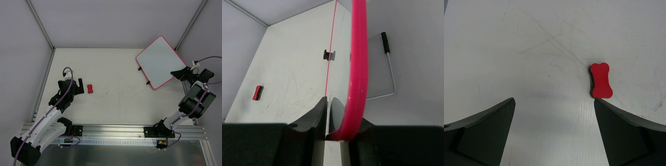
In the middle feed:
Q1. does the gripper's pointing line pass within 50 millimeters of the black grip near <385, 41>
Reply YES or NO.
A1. NO

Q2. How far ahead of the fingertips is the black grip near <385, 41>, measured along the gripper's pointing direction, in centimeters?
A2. Approximately 18.0 centimeters.

